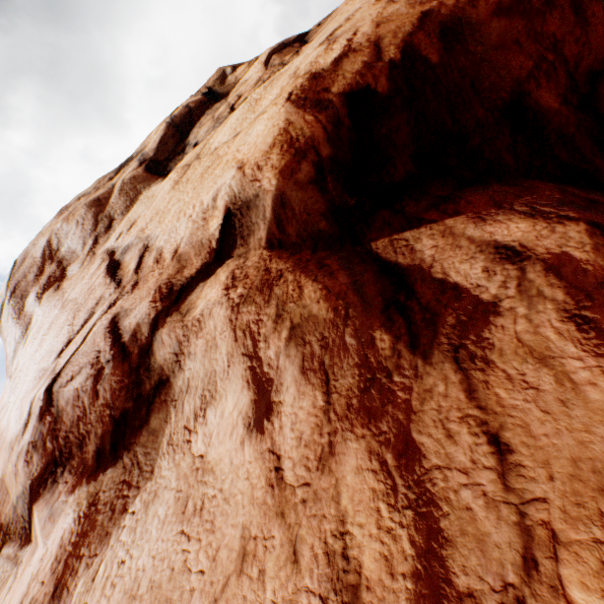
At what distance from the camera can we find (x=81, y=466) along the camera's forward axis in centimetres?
346

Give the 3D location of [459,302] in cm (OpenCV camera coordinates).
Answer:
(119, 0, 236)

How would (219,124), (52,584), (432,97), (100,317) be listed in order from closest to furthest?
(52,584) < (432,97) < (100,317) < (219,124)

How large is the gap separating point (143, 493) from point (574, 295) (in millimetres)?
3873

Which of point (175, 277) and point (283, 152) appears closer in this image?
point (283, 152)

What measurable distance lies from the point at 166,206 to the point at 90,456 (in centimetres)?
387

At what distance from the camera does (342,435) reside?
2083 mm

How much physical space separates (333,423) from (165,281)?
9.54ft

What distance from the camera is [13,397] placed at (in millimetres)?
5573

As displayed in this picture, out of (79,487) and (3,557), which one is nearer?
(79,487)

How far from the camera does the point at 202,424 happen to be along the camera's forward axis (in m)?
2.88

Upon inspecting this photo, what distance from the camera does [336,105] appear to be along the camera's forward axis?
3478 millimetres

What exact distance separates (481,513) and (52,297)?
8.97 meters

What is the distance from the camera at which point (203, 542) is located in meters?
2.25

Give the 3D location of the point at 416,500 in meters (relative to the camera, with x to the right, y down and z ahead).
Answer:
(0.62, 1.07, 1.69)

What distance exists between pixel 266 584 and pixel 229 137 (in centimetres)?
538

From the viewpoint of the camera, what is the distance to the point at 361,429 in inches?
80.9

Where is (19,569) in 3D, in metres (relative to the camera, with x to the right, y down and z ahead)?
(-3.06, 2.89, 3.45)

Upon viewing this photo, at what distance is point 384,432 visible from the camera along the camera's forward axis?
1.99 metres

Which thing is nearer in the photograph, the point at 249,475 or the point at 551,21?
the point at 249,475

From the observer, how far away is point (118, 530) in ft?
9.24

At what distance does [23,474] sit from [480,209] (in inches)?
230

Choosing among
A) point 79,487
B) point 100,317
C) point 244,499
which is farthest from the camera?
point 100,317
